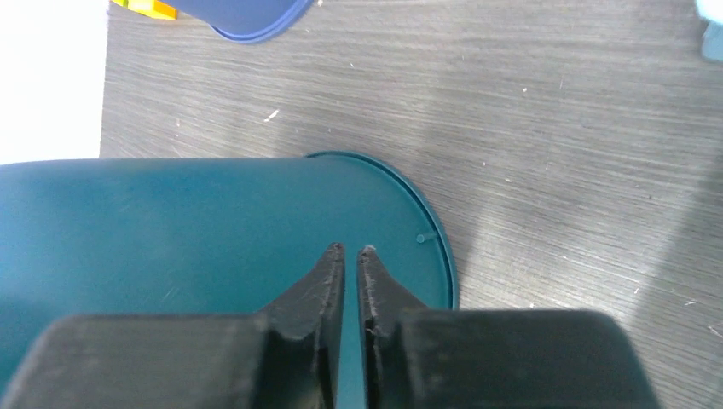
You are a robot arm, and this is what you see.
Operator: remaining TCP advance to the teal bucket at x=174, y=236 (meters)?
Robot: 0.010 meters.
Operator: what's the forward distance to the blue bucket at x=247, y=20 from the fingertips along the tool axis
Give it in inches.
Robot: 11.8 inches.
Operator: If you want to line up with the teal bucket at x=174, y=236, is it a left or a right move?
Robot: Left.
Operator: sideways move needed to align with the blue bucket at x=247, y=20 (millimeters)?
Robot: 106 millimeters left.
